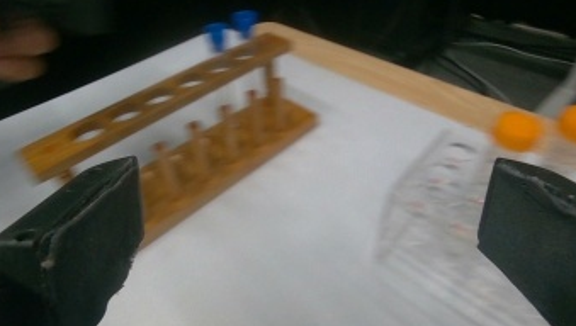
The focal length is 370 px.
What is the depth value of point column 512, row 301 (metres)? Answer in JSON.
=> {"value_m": 0.234}
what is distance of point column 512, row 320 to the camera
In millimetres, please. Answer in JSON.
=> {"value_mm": 233}
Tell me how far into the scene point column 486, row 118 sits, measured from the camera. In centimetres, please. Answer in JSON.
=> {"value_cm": 41.9}
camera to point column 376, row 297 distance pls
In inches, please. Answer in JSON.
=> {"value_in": 9.8}
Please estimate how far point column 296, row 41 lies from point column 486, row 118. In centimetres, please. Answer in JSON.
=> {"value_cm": 30.0}
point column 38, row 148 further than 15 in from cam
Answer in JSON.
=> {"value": false}
